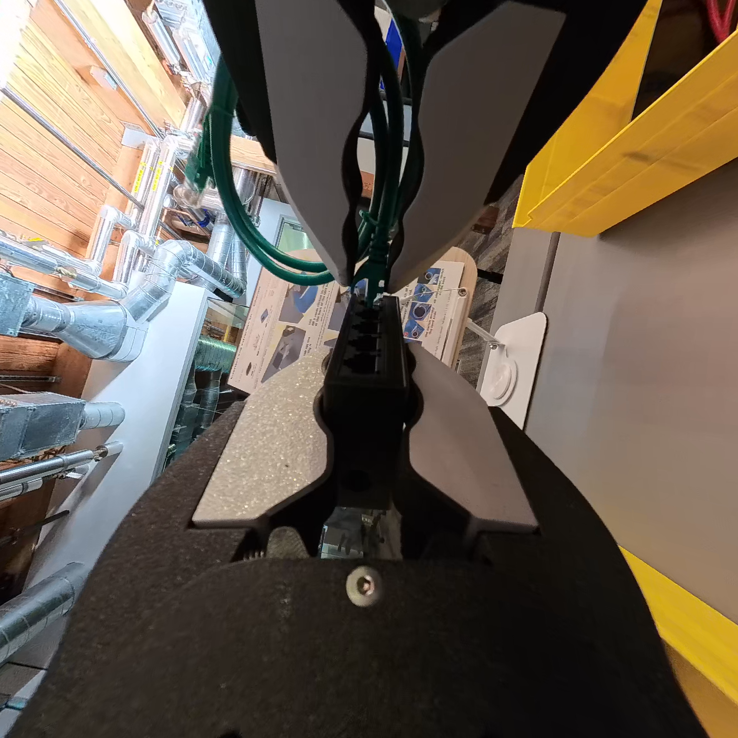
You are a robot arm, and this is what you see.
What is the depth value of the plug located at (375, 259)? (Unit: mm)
The plug located at (375, 259) sits about 127 mm away.
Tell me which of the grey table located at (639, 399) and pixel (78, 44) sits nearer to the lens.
The grey table located at (639, 399) is the nearer one.
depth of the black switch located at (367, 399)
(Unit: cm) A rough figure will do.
Roughly 9 cm.
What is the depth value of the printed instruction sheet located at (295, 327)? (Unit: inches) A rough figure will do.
Somewhere near 21 in.
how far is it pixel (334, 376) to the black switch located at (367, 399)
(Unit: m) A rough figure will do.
I'd say 0.01 m.
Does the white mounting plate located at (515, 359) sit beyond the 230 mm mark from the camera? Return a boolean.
true
